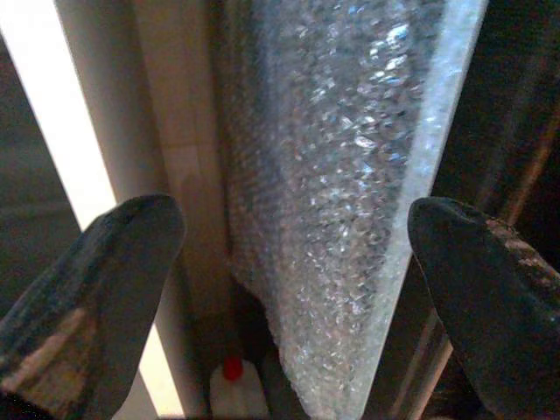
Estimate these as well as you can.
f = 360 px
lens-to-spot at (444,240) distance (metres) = 0.084
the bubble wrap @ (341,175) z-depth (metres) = 0.149
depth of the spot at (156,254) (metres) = 0.084
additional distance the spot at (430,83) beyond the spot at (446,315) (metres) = 0.033
